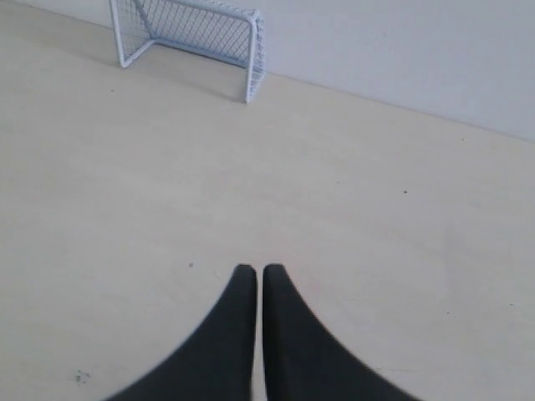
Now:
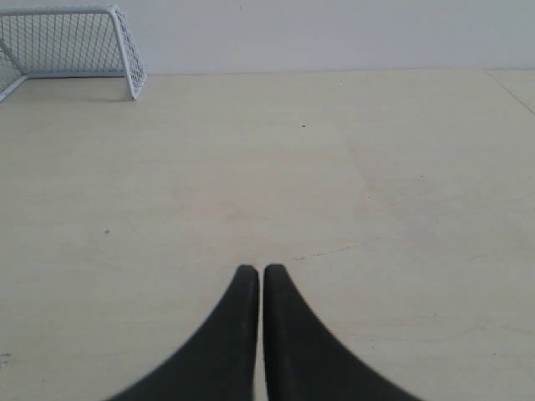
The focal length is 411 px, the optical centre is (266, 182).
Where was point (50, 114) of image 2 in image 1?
[167, 98]
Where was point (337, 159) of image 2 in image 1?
[431, 252]
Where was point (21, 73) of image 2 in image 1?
[150, 37]
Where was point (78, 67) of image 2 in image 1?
[204, 45]
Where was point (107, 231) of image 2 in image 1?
[191, 265]
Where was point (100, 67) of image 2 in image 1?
[224, 51]
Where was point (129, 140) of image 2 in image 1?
[232, 156]
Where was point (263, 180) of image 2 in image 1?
[348, 254]
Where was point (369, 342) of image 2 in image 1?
out of view
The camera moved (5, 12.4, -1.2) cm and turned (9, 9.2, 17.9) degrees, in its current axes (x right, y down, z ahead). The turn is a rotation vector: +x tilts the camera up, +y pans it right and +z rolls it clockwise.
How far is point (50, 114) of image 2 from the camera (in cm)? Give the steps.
Same point in image 1: (167, 98)
Lens distortion: small
With the camera's turn undone = (167, 98) rotated by (-9, -9.2, -17.9) degrees = (84, 206)
Shift in y = 206 − 114 = 92 px
Pixels from centre = 206 − 182 = 24 px
Depth = (focal length × move down − pixels from centre × move ahead) ÷ shift = (411 × 12.4 − 24 × (-1.2)) ÷ 92 = (5096.4 − (-28.8)) ÷ 92 = 5125.2 ÷ 92 = 55.7 cm
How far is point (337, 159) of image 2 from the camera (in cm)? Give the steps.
Same point in image 1: (431, 252)
Lens distortion: small
With the camera's turn undone = (431, 252) rotated by (-9, -9.2, -17.9) degrees = (386, 270)
Shift in y = 270 − 159 = 111 px
Pixels from centre = 270 − 182 = 88 px
Depth = (focal length × move down − pixels from centre × move ahead) ÷ shift = (411 × 12.4 − 88 × (-1.2)) ÷ 111 = (5096.4 − (-105.6)) ÷ 111 = 5202 ÷ 111 = 46.9 cm
